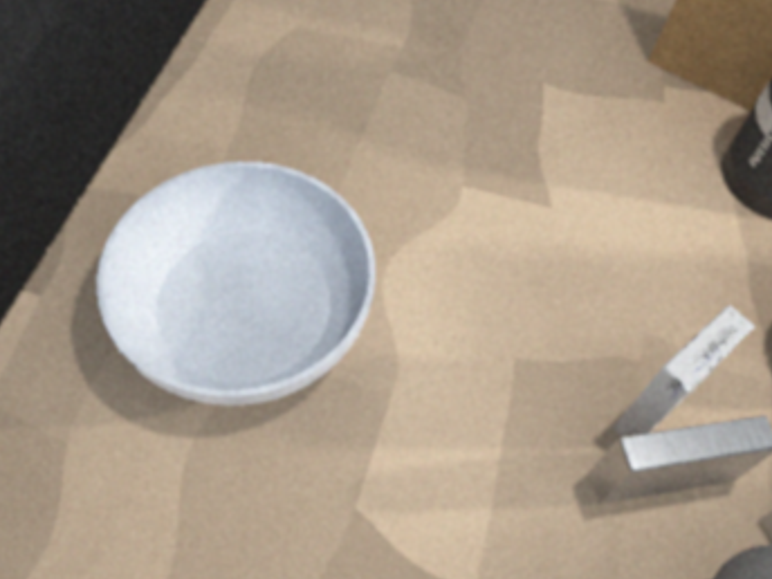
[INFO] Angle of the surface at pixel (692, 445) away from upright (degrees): 90°
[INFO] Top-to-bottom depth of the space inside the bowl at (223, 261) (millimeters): 32mm
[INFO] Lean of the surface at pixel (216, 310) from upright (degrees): 90°
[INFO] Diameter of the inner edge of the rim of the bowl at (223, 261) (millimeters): 121mm
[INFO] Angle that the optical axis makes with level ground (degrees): 59°
